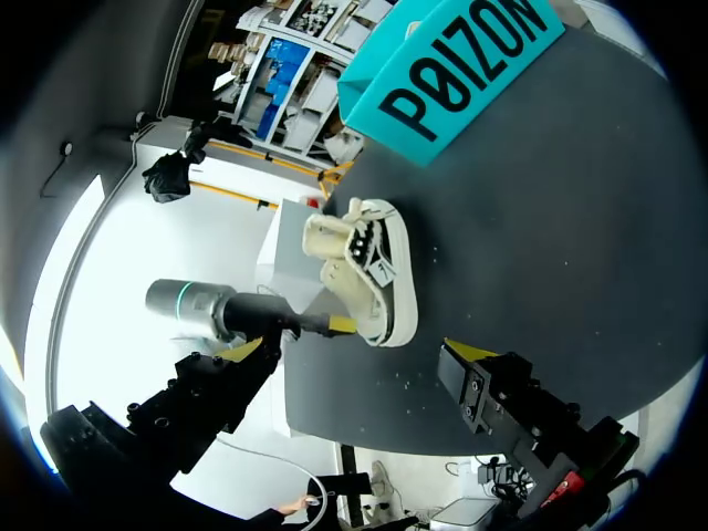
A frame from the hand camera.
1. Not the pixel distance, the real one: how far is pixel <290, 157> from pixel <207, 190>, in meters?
~0.96 m
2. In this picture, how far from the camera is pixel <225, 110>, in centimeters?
~218 cm
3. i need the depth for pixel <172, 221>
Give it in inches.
~59 in
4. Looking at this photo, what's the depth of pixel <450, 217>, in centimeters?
~29 cm
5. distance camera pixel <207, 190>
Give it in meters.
~1.73 m
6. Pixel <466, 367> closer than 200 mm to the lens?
yes
